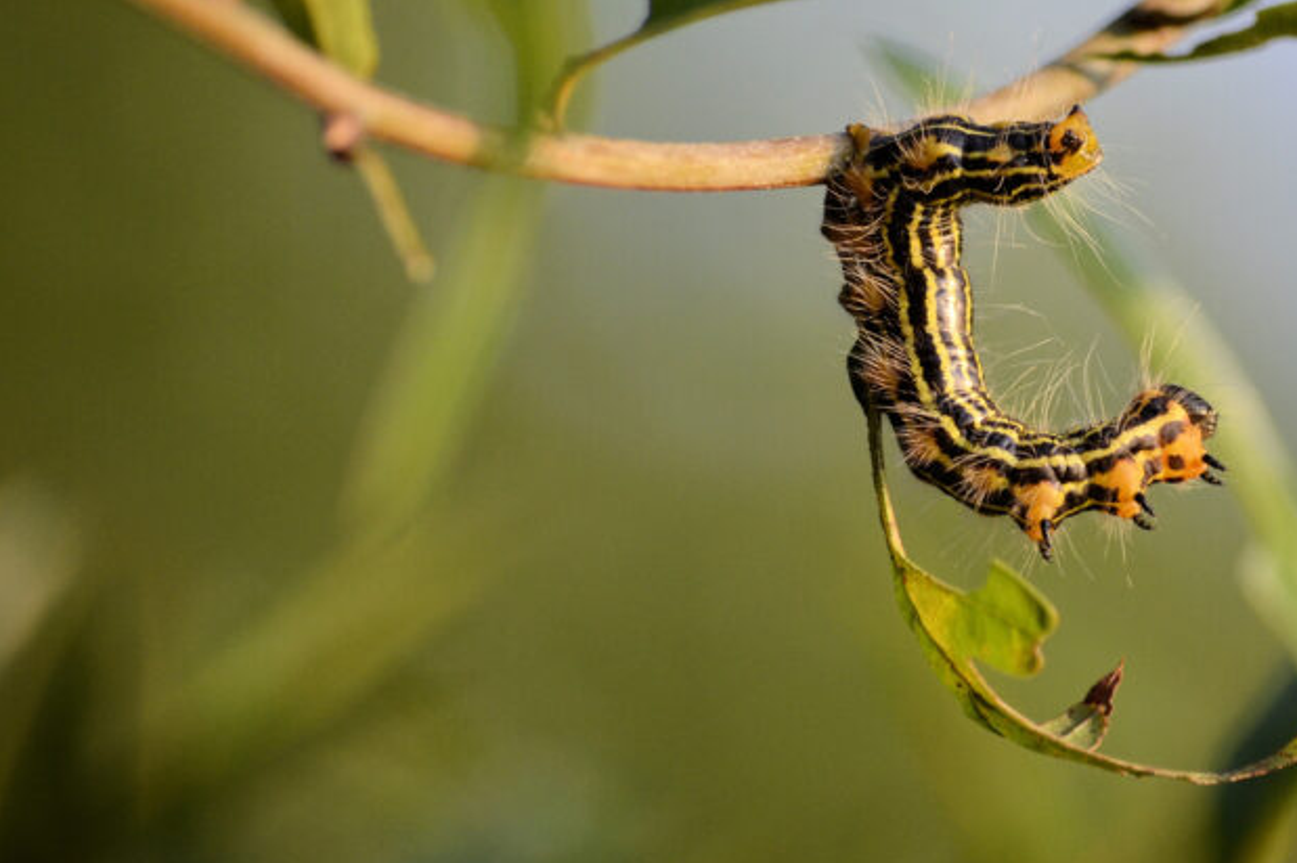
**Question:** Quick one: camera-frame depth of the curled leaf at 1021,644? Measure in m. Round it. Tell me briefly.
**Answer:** Looks like 0.09 m.

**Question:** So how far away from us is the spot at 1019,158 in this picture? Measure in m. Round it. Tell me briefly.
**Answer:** Approximately 0.11 m.

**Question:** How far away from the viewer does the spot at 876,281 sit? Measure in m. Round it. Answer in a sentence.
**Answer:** It's roughly 0.12 m from the lens.

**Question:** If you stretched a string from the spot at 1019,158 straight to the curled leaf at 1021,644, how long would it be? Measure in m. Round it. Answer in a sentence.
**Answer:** That's roughly 0.03 m.

